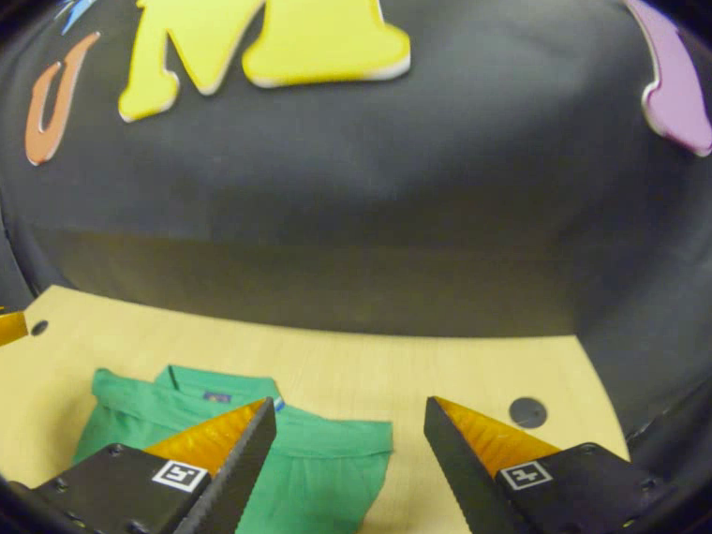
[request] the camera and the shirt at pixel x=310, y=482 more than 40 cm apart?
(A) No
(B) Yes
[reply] A
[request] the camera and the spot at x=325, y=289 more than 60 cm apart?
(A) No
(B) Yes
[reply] A
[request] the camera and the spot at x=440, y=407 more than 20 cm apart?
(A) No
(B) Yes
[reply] A
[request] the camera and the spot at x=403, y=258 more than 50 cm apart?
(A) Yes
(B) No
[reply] B
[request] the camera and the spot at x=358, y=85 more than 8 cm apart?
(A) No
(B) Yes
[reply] B
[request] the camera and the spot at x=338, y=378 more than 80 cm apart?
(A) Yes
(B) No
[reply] B
